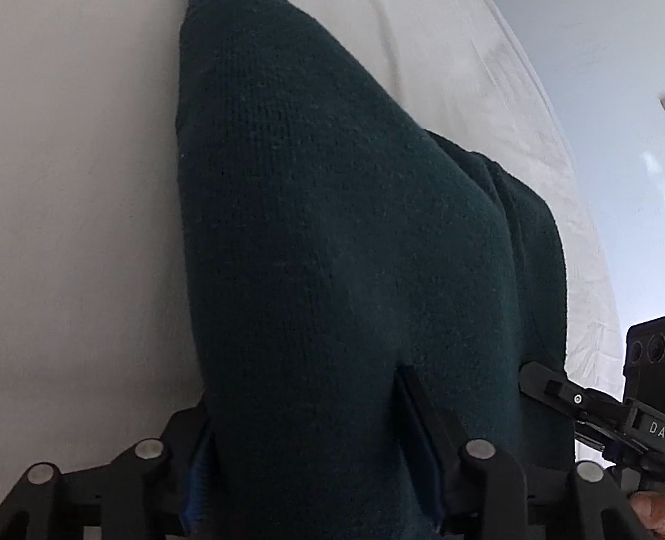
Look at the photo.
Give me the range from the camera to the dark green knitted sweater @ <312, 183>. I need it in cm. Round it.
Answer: 10cm.
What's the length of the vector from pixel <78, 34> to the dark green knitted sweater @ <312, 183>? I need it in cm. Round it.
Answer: 11cm.
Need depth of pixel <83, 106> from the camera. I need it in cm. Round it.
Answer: 10cm.
